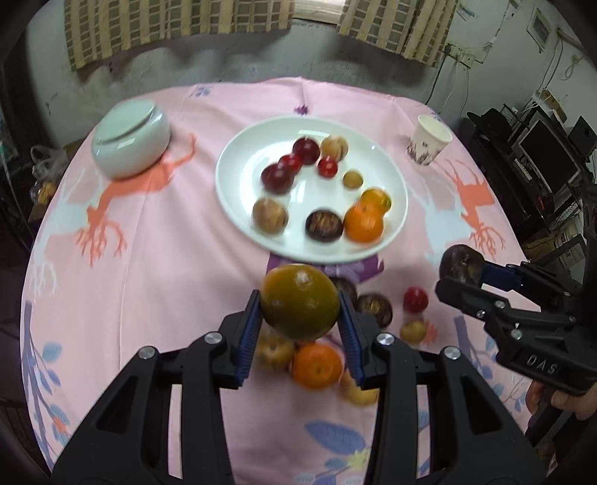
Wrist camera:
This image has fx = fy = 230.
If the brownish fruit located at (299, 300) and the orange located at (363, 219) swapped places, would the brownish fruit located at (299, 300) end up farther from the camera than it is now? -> yes
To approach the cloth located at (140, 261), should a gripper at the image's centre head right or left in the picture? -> left
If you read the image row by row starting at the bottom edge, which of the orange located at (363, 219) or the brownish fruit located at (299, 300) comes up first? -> the brownish fruit
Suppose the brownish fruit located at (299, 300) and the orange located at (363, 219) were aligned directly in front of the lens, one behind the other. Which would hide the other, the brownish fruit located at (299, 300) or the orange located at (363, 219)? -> the brownish fruit
